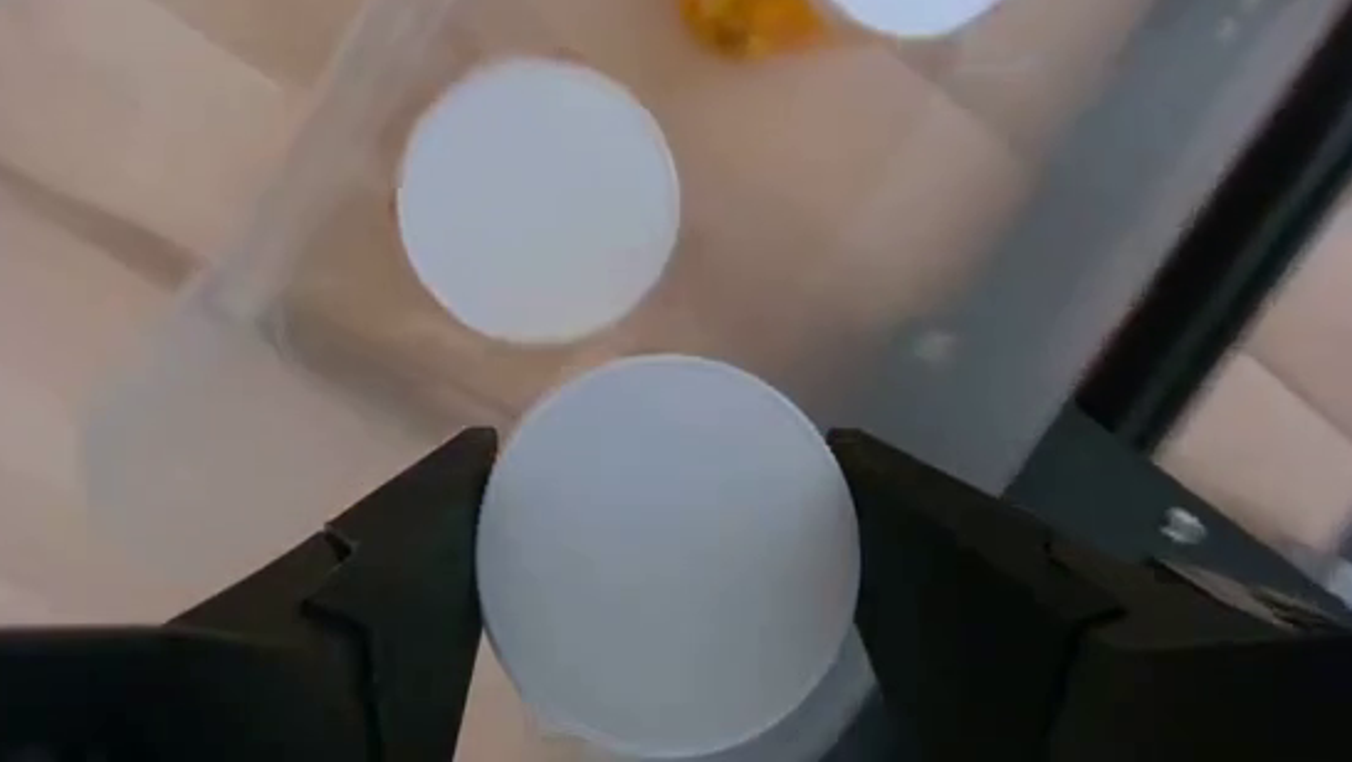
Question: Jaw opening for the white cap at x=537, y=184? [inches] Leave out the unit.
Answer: 1.7

